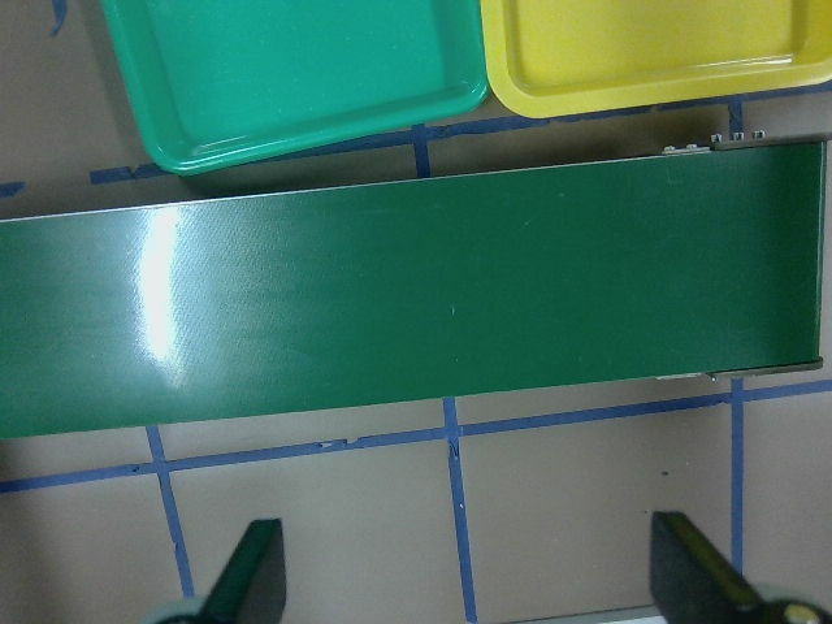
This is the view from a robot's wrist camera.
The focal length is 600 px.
Query: How do I reposition the tool tip sideways and up or down so it's aimed at the green tray near <241, 81>, in centimetres?
Result: left: 14.2 cm, then up: 19.3 cm
Query: Is the green tray near <241, 81> beyond where the jaws end up after a 14 cm advance along their pointing direction? (yes/no)
Result: yes
